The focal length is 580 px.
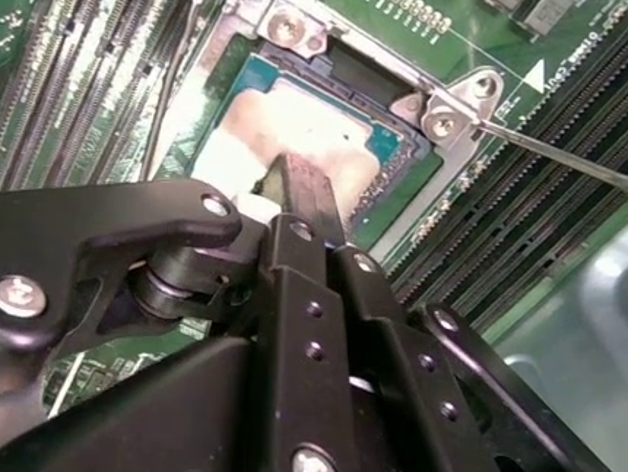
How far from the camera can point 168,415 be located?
0.229 ft

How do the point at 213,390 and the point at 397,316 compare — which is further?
the point at 397,316

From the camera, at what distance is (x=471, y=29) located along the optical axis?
144 millimetres

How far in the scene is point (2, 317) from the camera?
65 mm

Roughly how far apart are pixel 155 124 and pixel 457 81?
3.10 inches

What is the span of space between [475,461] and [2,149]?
0.136 metres

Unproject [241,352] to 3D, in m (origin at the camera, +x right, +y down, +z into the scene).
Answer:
(-0.011, 0.018, 0.088)

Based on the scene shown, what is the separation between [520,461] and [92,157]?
12.3cm

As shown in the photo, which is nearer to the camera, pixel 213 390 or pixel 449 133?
pixel 213 390

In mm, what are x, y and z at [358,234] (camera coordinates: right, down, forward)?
(13, 0, 172)

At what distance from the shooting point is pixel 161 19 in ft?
0.446

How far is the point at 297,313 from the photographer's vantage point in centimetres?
9.3

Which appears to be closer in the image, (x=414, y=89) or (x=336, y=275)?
(x=336, y=275)

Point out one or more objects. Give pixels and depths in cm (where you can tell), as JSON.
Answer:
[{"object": "cpu", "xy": [282, 126], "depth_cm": 14.6}, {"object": "metal-framed socket", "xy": [291, 24], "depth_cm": 13.4}, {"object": "thin metal lever", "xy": [602, 173]}]

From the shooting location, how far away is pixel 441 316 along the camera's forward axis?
0.128 metres

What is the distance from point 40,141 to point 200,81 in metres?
0.047

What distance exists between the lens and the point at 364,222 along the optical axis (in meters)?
0.170

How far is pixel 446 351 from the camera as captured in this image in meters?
0.117
